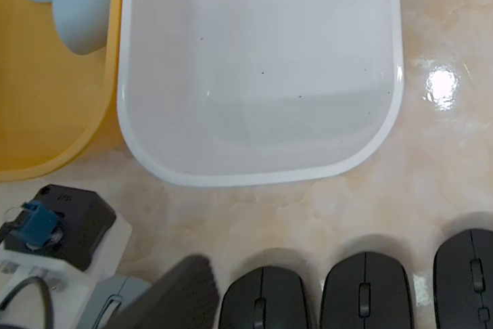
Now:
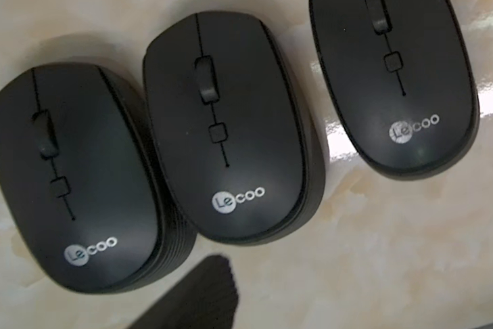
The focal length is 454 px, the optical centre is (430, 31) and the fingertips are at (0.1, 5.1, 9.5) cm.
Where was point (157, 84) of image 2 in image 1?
[331, 297]
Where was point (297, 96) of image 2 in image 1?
[415, 326]
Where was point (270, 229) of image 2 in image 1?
out of view
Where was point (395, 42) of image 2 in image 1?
[486, 300]
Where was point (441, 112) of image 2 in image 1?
out of view
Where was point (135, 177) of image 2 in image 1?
out of view
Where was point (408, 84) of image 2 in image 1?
out of view
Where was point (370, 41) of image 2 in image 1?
[470, 295]
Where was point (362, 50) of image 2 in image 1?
[463, 300]
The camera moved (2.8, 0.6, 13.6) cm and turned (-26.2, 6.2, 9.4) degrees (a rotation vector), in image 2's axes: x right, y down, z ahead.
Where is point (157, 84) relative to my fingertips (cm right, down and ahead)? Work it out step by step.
In image 1: (331, 297)
Lens distortion: small
With the camera's turn undone = (331, 297) rotated by (26.2, -6.2, -9.4) degrees = (320, 82)
Shift in x = 320 - 157 = 163 px
Pixels from centre = 320 - 430 = -110 px
Depth = (focal length × move right - pixels from centre × move ahead) / shift = (454 × 2.8 - (-110) × 13.6) / 163 = (1271.2 - (-1496)) / 163 = 2767.2 / 163 = 17.0 cm
Right of the camera = (x - centre x) × depth / focal length = (157 - 430) × 17.0 / 454 = -10.2 cm
Down from the camera = (y - centre y) × depth / focal length = (84 - 31) × 17.0 / 454 = 2.0 cm
From the fingertips = (right, down, depth) - fingertips = (-10.2, 2.0, 17.0) - (0.1, 5.1, 9.5) = (-10.3, -3.1, 7.5) cm
Between the fingers? no
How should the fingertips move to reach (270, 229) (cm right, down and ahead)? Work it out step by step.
In image 1: out of view, so can't triangulate
Depth ≈ 18.5 cm
Right of the camera ≈ -6.5 cm
Down from the camera ≈ 7.5 cm
From the fingertips = (right, down, depth) - fingertips = (-6.5, 7.5, 18.5) - (0.1, 5.1, 9.5) = (-6.6, 2.4, 9.0) cm
Between the fingers? no
